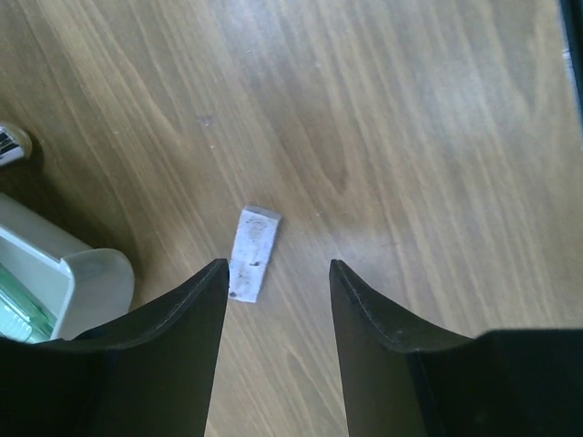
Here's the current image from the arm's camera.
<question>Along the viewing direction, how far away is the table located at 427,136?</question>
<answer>about 17.0 cm</answer>
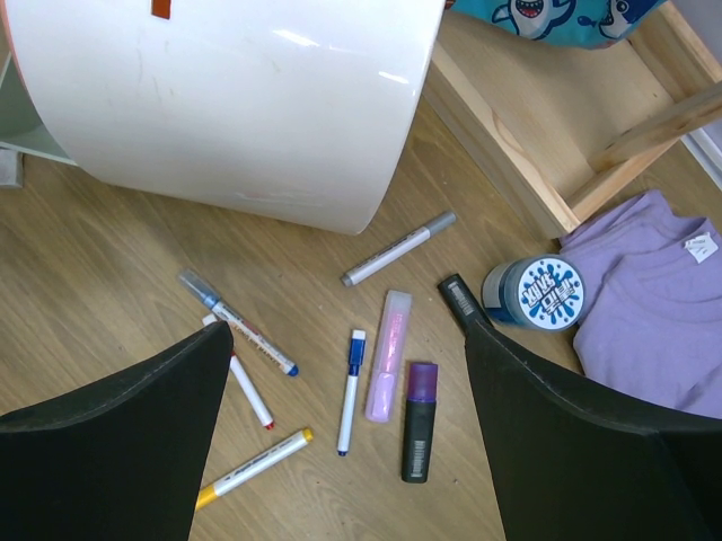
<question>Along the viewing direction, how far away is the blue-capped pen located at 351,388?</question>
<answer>about 39.3 cm</answer>
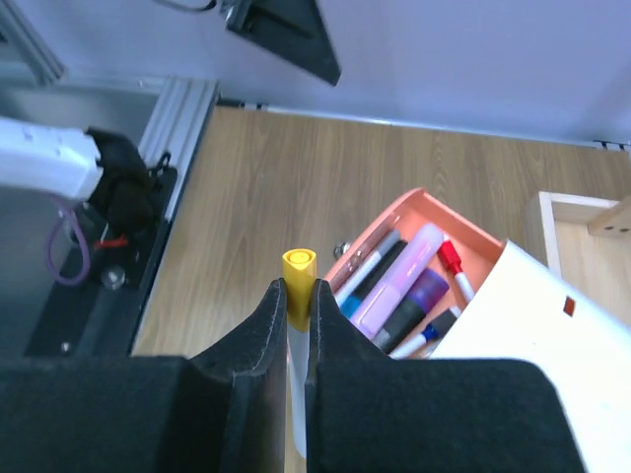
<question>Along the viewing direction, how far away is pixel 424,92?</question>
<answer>about 63.8 cm</answer>
